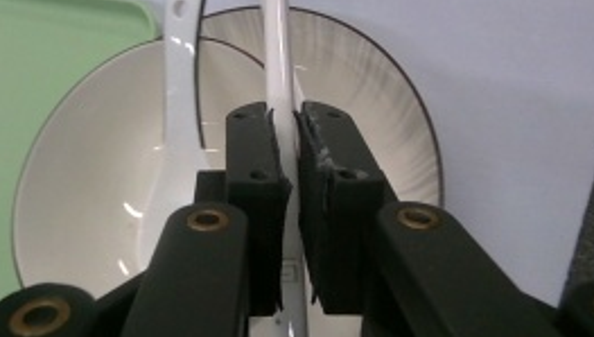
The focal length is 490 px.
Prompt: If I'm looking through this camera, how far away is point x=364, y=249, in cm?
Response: 8.4 cm.

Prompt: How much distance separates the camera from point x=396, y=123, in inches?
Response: 8.0 in.

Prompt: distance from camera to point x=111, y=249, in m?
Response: 0.201 m.

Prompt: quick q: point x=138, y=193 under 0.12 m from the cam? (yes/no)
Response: No.

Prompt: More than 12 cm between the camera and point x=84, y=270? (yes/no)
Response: Yes.

